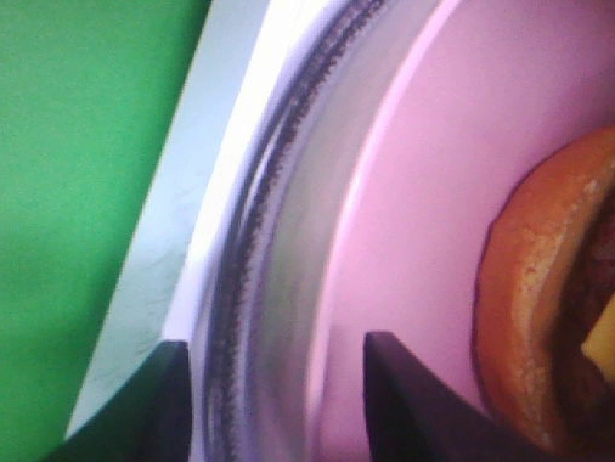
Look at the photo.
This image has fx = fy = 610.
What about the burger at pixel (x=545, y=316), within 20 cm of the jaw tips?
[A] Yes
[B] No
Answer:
A
